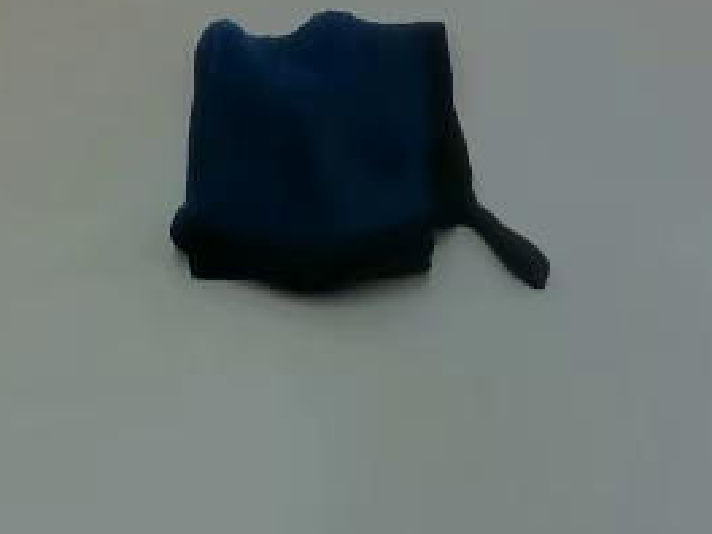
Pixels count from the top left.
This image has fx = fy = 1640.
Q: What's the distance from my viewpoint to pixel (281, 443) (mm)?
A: ~548 millimeters
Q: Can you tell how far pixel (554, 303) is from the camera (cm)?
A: ~59.0 centimeters
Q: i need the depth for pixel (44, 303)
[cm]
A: ~58.0 centimeters
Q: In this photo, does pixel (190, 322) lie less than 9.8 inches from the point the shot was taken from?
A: nope
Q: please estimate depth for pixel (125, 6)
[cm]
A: ~67.5 centimeters
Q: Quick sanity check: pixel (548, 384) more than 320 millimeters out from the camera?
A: yep
